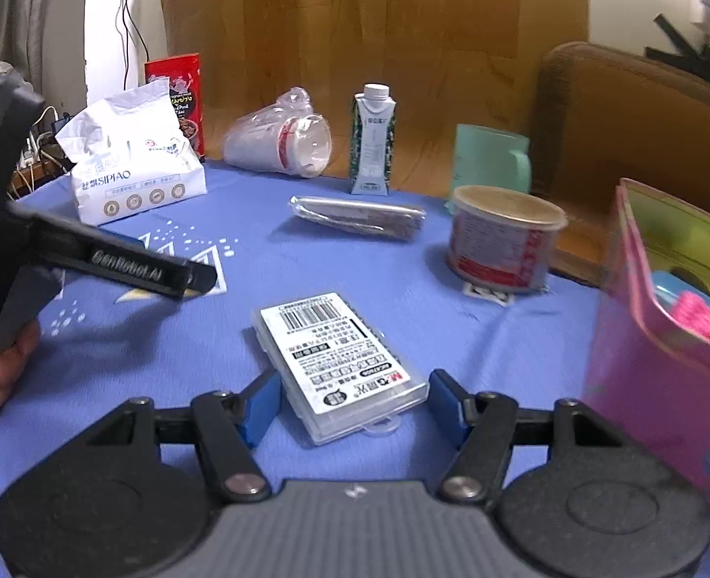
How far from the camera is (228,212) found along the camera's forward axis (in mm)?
344

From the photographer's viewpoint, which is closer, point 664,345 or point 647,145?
point 664,345

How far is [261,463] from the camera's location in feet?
0.404

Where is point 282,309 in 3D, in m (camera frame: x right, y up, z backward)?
(-0.033, -0.009, -0.165)

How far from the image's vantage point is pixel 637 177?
31.2 centimetres

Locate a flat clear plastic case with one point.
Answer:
(335, 354)

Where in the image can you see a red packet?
(177, 96)

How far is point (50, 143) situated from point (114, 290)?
73.6 cm

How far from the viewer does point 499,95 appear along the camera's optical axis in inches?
15.14

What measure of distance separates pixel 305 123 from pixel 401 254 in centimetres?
26.6

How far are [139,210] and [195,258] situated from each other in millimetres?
150

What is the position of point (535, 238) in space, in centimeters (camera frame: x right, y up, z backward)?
(11.5, 3.2, -21.5)

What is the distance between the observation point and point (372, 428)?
12.8cm

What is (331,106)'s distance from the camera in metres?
0.502

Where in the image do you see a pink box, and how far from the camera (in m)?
(659, 359), 0.099 m

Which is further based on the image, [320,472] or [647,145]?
[647,145]

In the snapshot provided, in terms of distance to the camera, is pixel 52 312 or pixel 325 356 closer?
pixel 325 356

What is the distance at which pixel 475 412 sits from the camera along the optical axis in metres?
0.100

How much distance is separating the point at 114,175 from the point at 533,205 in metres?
0.386

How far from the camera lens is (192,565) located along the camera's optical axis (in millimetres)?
36
